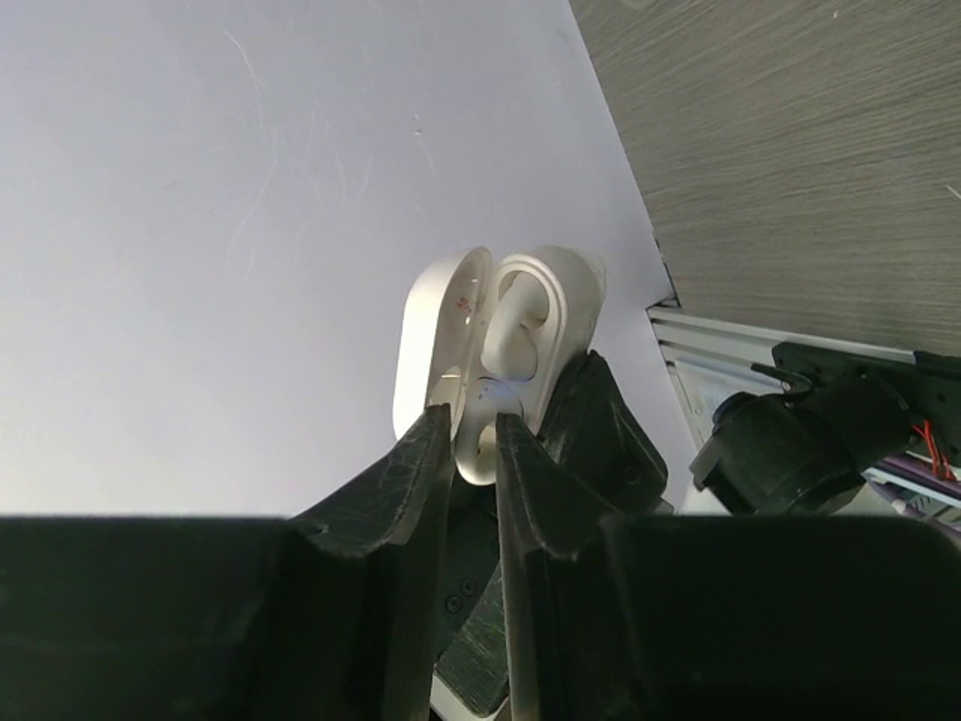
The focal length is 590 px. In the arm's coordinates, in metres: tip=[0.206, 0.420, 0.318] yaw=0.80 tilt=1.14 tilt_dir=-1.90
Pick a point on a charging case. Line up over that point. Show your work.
Charging case: at (491, 334)
Where the gripper would land: (552, 390)
Error right in the image ≈ -0.016 m
Error up in the image ≈ 0.015 m
Image right, in the arm's axes = (cos(yaw), sin(yaw)) = (cos(0.80), sin(0.80)) = (0.697, 0.717)
Image up, in the arm's axes = (-sin(yaw), cos(yaw)) = (-0.717, 0.697)
Move = error right * image right + error up * image up = -0.016 * (0.697, 0.717) + 0.015 * (-0.717, 0.697) = (-0.022, -0.001) m
Goal = tip + move = (0.206, 0.420) + (-0.022, -0.001) = (0.184, 0.419) m
Length of the move = sqrt((-0.022)^2 + (-0.001)^2) = 0.022 m
Lined up before the move (within 0.02 m)? 0.022 >= 0.02, so no
